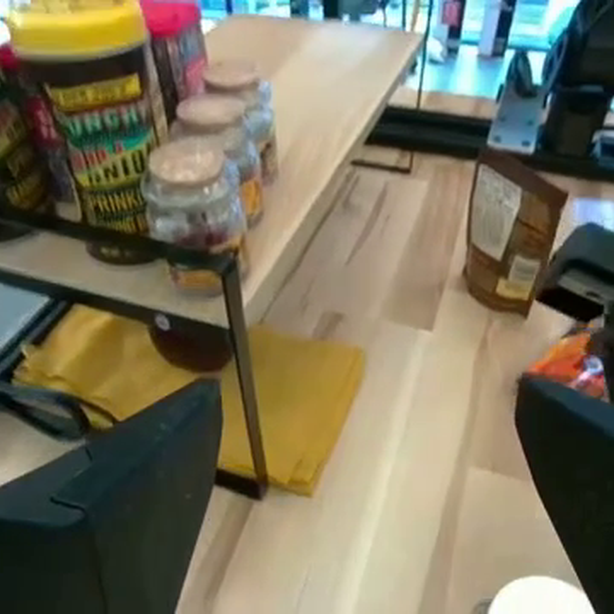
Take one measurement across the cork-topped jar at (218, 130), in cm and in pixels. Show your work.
Actual size: about 5.1 cm
Opposite edges: (191, 97), (261, 183)
Apparent size = sqrt((261 - 191)^2 + (183 - 97)^2) = 111 px
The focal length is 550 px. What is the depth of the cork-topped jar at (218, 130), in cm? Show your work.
Distance = focal length * actual size / apparent size = 550 * 5.1 / 111 = 25.3 cm
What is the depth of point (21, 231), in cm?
27.5
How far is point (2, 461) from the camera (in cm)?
35.8
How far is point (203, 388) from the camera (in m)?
0.098
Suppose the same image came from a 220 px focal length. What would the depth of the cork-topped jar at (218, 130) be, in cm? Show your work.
Distance = focal length * actual size / apparent size = 220 * 5.1 / 111 = 10.1 cm
